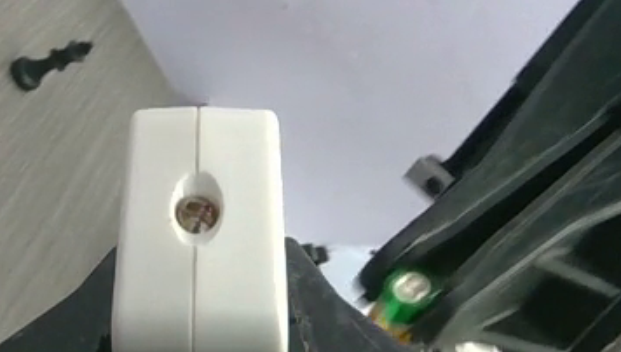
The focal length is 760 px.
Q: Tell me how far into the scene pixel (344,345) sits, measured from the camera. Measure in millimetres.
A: 89 mm
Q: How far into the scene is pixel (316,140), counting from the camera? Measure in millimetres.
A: 822 mm
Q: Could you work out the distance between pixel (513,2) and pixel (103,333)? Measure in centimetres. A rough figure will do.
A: 70 cm
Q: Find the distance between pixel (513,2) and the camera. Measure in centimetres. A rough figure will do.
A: 73 cm
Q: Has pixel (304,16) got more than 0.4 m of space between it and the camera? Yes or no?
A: yes
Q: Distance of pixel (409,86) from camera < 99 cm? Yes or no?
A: yes
